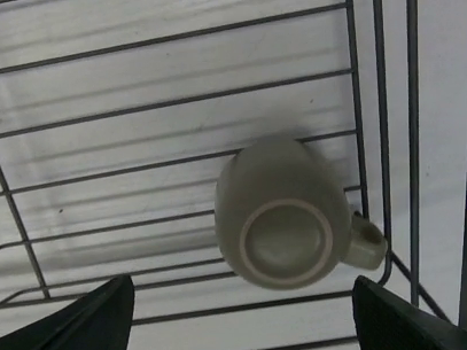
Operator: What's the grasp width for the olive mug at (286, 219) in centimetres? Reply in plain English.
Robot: Maybe 6.1 cm.
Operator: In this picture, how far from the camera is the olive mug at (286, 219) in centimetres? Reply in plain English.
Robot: Approximately 18.7 cm.
